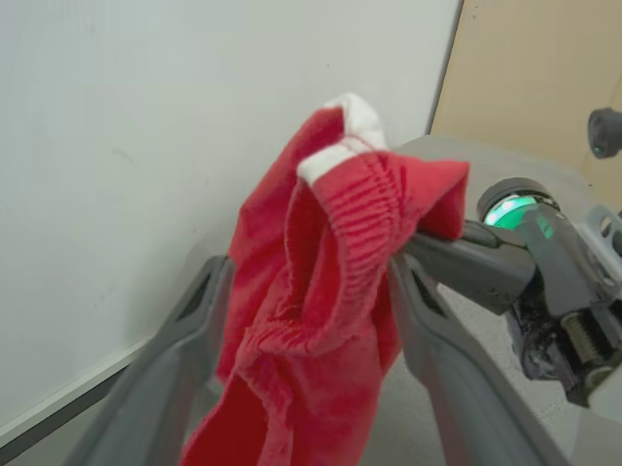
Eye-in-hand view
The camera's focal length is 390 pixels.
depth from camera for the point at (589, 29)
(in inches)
49.4 inches.
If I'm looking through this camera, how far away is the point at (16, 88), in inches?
16.9 inches.
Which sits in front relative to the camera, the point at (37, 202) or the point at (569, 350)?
The point at (569, 350).
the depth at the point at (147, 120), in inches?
23.1 inches.
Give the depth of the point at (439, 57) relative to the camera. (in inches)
62.8 inches.
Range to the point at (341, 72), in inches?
39.5 inches.
